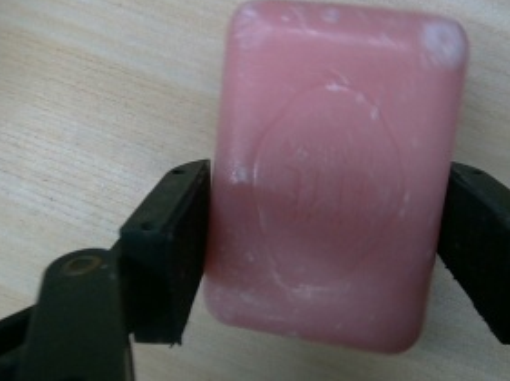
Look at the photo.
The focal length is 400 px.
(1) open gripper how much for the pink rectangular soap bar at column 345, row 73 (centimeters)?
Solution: about 4.8 cm
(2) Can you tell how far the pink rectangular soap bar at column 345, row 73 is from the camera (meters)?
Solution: about 0.078 m
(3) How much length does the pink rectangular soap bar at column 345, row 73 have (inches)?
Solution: about 2.7 in
